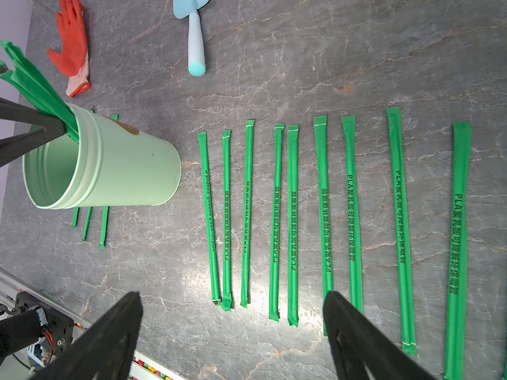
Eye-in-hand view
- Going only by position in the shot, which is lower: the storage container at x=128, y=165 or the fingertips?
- The fingertips are lower in the shot.
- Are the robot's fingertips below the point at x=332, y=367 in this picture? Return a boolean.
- False.
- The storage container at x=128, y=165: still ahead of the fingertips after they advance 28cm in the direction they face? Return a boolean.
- False
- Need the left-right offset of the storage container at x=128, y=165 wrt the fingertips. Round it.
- About 12cm to the left.
